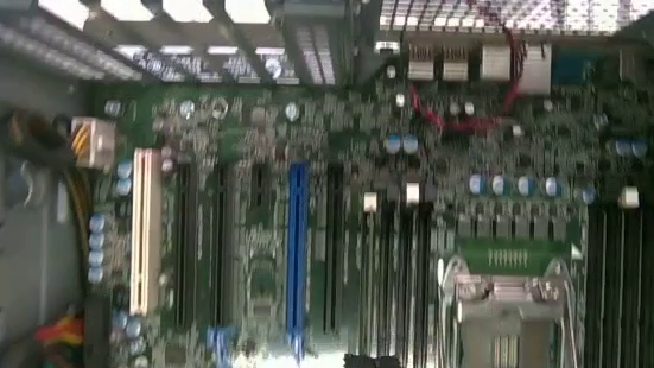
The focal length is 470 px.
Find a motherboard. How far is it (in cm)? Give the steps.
Location: (281, 230)
Edges: (90, 271), (587, 236)
Size in pixels = √((587 − 90)² + (271 − 236)²) = 498 px
Real size ≈ 27.3 cm
Distance = focal length × real size / size in pixels = 470 × 27.3 / 498 = 25.8 cm
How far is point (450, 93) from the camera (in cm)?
25.7
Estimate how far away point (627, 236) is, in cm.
25.4
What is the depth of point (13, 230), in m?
0.211
